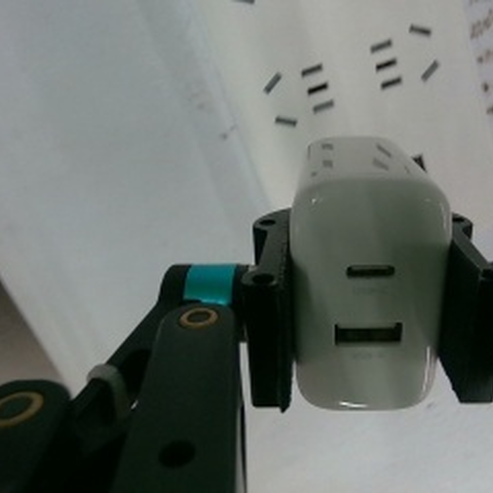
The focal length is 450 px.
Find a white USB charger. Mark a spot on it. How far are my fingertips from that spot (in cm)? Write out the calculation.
Where the fingertips would meet: at (349, 272), depth ≈ 11.2 cm
White USB charger: at (370, 298), depth ≈ 9.0 cm
Ahead = object depth − fingertip depth = 9.0 − 11.2 = -2.2 cm
Right of the fingertips ≈ 0.3 cm
Down from the fingertips ≈ 0.4 cm
Total distance = √(ahead² + right² + down²) = √((-2.2)² + 0.3² + 0.4²) = 2.3 cm
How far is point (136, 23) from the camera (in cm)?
17.3
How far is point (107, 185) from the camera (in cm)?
19.2
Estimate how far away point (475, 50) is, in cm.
18.1
